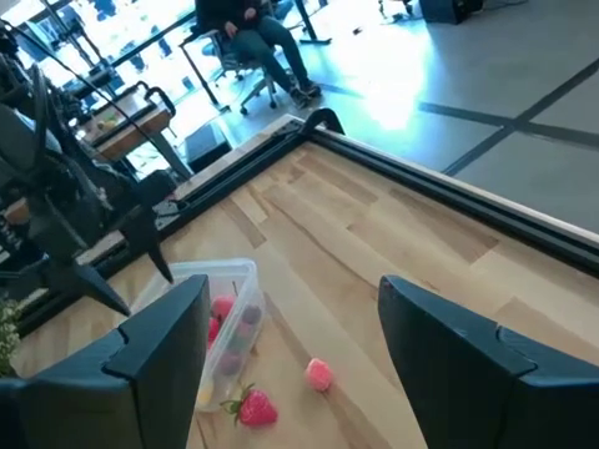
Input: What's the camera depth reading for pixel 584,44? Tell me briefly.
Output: Looking through the camera, pixel 584,44 is about 217 centimetres away.
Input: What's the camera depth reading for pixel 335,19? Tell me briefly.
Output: Looking through the camera, pixel 335,19 is about 419 centimetres away.
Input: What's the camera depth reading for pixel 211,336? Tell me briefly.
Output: Looking through the camera, pixel 211,336 is about 43 centimetres away.
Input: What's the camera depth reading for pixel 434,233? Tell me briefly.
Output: Looking through the camera, pixel 434,233 is about 46 centimetres away.
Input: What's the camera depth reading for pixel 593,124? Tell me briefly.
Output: Looking through the camera, pixel 593,124 is about 171 centimetres away.
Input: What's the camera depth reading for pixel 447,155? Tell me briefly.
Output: Looking through the camera, pixel 447,155 is about 196 centimetres away.
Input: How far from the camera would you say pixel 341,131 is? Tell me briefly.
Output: From where the picture was taken, pixel 341,131 is about 78 centimetres away.
